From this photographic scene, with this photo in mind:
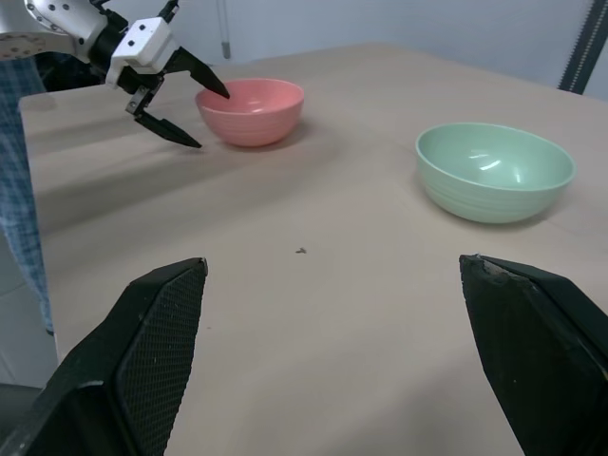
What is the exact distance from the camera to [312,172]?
0.400 m

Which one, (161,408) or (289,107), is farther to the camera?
(289,107)

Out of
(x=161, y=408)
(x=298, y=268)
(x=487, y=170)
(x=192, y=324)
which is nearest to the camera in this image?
(x=161, y=408)

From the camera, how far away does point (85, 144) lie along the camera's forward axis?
1.501ft

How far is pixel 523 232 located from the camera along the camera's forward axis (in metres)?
0.317

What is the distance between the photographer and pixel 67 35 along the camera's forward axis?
369mm

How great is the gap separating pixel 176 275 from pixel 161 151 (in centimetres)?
39.3

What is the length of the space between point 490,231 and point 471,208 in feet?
0.120

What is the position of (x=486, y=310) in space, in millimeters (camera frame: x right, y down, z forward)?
(44, 19, 86)

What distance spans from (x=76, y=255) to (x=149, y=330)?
28.5cm

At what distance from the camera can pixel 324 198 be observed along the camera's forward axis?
36.3 cm

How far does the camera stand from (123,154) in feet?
1.429

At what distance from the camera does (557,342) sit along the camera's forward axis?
6.3 cm

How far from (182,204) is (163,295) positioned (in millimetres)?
296

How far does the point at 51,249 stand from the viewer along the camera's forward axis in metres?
0.310

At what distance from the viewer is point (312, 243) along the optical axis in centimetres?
30.9

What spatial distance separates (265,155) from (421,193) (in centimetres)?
17.7

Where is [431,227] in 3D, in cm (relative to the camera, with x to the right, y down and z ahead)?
(11.5, -0.1, 32.3)

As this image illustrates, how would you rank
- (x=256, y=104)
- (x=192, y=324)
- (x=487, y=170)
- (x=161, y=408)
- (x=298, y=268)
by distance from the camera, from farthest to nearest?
(x=256, y=104)
(x=487, y=170)
(x=298, y=268)
(x=192, y=324)
(x=161, y=408)

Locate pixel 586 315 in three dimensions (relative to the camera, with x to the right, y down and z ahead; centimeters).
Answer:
(4.9, 1.5, 6.4)

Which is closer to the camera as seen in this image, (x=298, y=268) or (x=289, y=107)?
(x=298, y=268)

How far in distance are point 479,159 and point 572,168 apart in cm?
8.6

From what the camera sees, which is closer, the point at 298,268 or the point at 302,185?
the point at 298,268
